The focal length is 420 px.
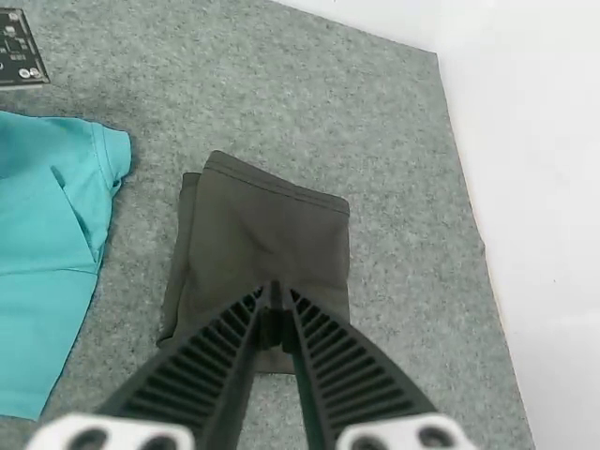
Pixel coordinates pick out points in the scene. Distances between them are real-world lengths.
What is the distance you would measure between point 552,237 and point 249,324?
45.3 cm

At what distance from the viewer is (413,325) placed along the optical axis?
449mm

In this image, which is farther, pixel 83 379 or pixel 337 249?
pixel 337 249

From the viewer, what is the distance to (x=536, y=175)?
48.6 cm

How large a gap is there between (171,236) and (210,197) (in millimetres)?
48

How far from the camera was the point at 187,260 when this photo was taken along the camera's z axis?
1.122 ft

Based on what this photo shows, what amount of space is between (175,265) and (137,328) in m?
0.06

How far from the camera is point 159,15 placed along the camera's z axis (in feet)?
1.41

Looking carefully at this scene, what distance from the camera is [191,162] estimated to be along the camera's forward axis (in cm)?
39.2

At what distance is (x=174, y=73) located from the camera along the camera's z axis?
416 mm

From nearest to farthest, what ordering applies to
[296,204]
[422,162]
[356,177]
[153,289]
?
[153,289] < [296,204] < [356,177] < [422,162]

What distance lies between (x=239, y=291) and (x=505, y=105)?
0.40 m

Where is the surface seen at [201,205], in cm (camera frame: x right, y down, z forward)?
(-9.1, -1.7, 35.4)

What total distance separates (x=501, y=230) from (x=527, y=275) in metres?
0.06

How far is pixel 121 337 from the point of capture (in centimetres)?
31.9

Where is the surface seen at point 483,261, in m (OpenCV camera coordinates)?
(0.218, 0.044, 0.530)

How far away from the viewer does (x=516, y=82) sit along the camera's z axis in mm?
512

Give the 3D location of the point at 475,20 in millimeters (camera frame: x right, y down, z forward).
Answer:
(221, -272, 563)

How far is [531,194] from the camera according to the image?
49.2 cm

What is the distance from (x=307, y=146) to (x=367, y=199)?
90 mm

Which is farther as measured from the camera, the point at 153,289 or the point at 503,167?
the point at 503,167

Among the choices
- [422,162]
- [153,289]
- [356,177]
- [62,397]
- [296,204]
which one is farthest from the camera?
[422,162]

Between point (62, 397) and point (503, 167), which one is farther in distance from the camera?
point (503, 167)
